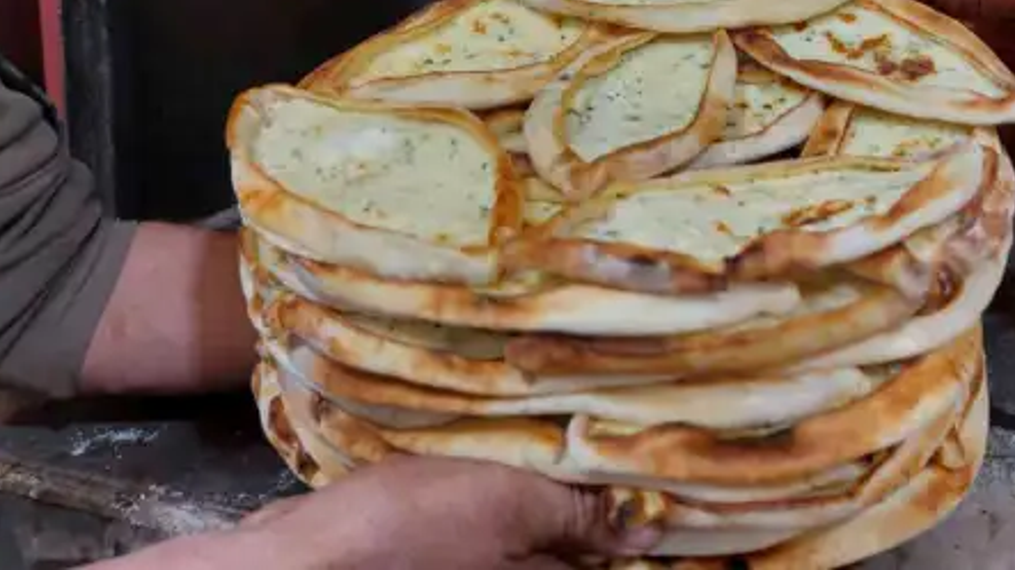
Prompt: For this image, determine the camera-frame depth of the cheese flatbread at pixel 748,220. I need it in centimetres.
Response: Around 77.3 centimetres

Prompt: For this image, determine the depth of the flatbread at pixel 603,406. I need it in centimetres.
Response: Around 75.1 centimetres

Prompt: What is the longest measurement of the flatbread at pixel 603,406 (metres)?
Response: Around 0.260 metres

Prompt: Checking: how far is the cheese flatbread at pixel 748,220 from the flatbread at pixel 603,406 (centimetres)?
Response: Around 10.5 centimetres

